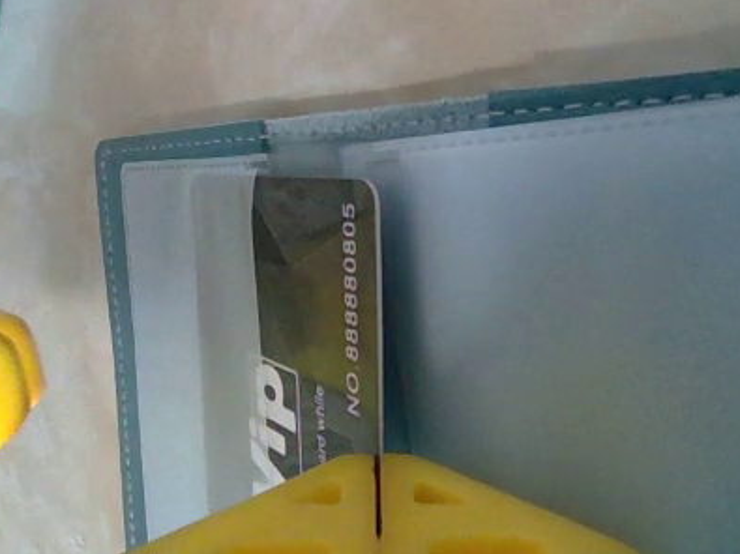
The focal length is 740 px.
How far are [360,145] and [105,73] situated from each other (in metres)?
0.079

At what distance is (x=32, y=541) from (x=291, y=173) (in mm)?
172

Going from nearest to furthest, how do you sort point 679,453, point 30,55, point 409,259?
point 679,453
point 409,259
point 30,55

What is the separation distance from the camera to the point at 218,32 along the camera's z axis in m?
0.127

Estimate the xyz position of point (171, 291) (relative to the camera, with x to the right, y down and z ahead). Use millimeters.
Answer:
(-39, 3, 144)

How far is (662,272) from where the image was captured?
7.7 cm

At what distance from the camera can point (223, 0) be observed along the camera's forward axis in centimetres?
12.5

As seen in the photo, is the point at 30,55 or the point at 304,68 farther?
the point at 30,55

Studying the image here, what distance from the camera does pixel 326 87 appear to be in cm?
11.1

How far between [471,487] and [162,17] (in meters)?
0.105

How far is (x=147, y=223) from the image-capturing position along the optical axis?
14.8 centimetres

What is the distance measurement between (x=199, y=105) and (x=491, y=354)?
7.5 centimetres

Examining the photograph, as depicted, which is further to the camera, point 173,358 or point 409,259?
point 173,358

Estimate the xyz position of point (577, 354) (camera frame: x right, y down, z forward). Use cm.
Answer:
(2.4, 0.9, 8.6)

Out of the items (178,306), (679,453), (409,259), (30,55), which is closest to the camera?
(679,453)

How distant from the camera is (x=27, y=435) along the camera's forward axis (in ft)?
0.714

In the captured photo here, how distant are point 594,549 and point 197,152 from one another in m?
0.096

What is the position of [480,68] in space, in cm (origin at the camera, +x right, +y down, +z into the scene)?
(1.4, -2.7, 9.2)

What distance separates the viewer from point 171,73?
5.47 inches

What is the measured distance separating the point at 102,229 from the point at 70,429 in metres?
0.066

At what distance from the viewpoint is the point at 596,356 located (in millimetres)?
84

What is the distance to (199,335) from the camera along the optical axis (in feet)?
0.453

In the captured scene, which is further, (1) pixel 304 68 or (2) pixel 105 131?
(2) pixel 105 131
